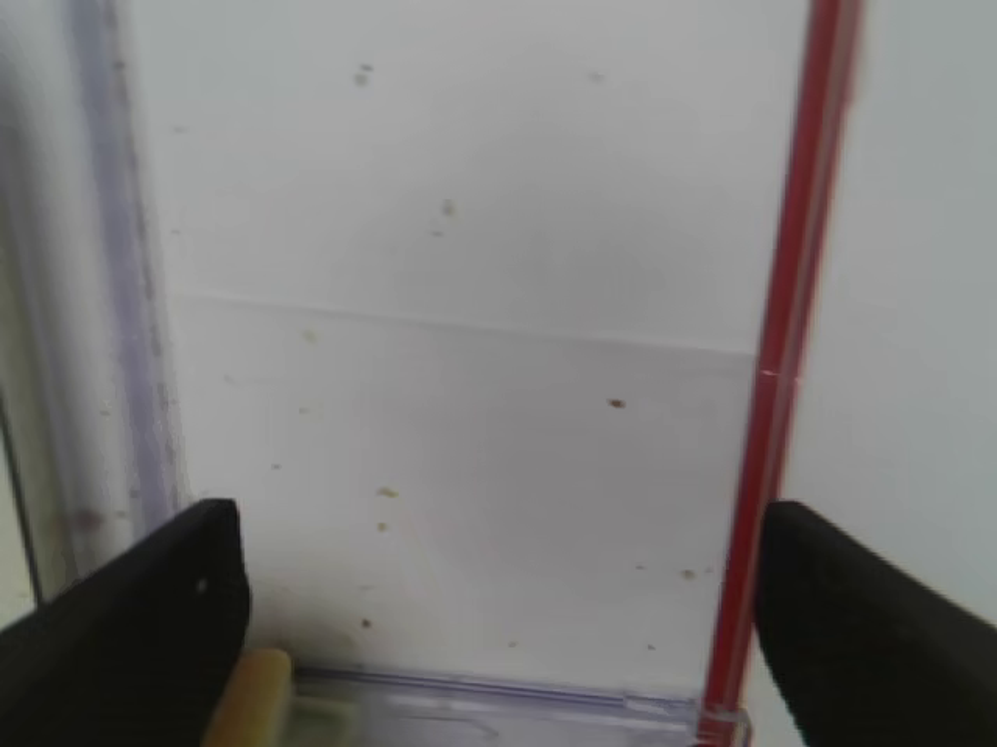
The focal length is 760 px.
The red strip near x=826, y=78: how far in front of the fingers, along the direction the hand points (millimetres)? Approx. 83 mm.
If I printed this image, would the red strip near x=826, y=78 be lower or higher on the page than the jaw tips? Higher.
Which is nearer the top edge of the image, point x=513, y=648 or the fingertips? The fingertips.
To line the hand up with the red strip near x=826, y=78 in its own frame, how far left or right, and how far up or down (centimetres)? 7.3 cm to the right, 6.8 cm up.
